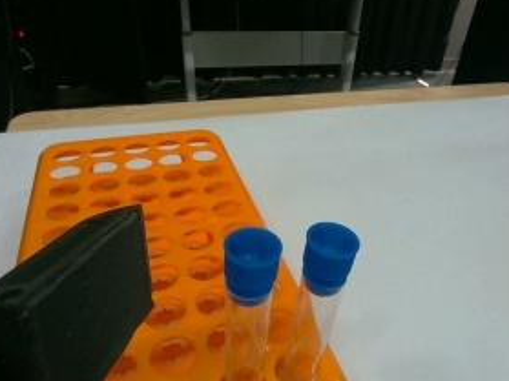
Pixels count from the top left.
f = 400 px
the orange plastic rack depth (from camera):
10.4 in
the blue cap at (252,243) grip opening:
0.6 in
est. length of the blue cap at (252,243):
0.9 in
